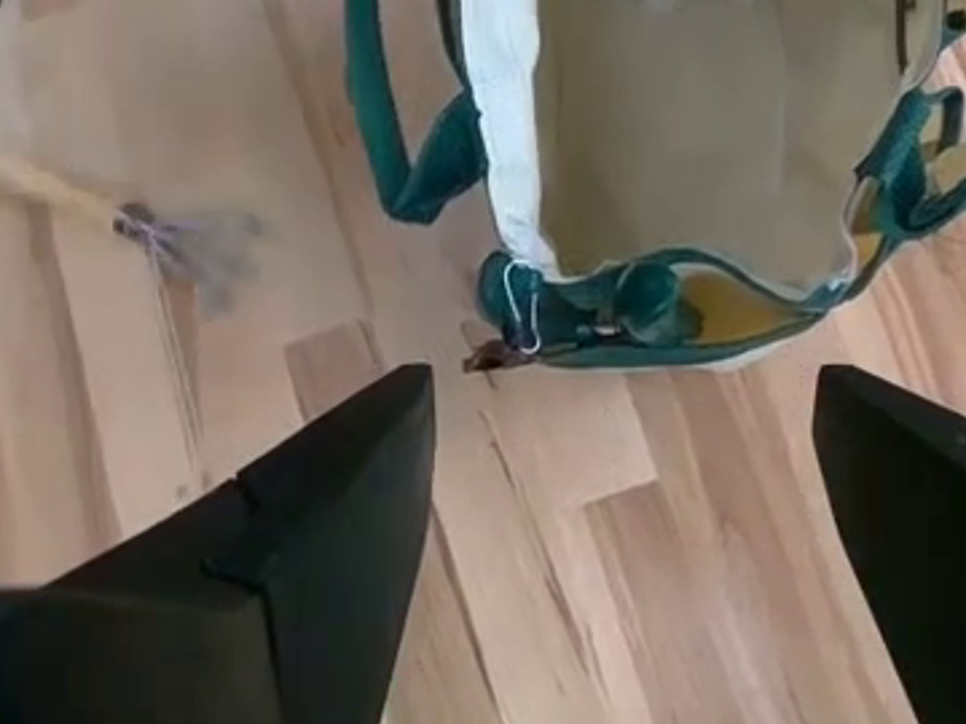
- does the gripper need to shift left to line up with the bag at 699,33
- No.
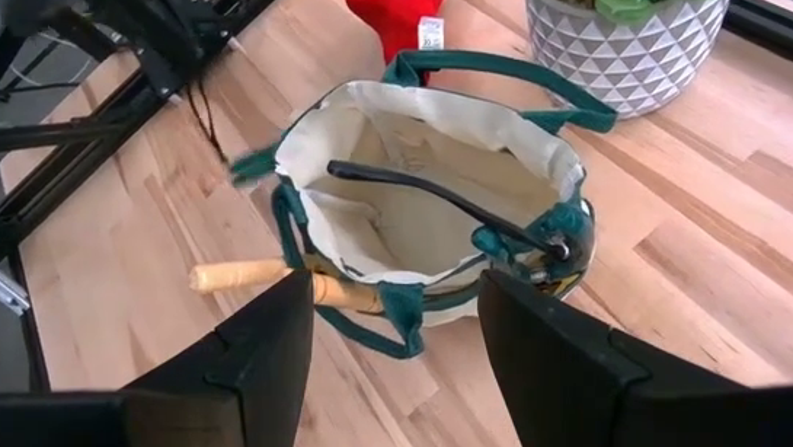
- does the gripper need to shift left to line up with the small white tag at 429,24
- No.
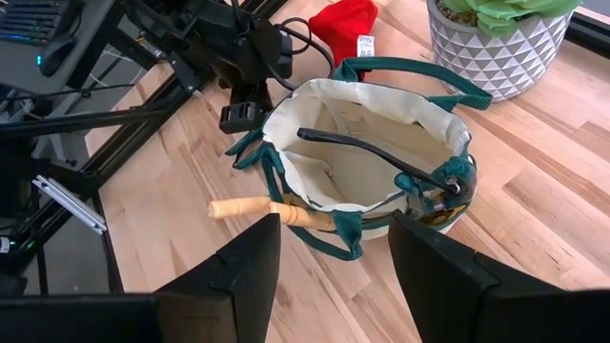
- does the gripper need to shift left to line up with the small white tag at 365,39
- No.
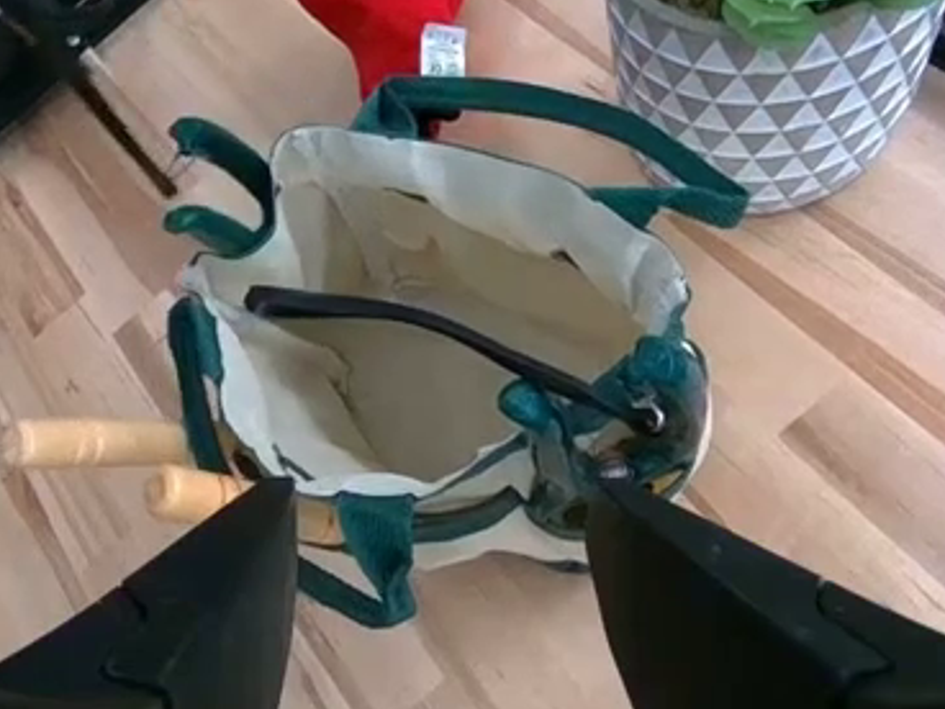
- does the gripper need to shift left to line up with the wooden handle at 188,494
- Yes.
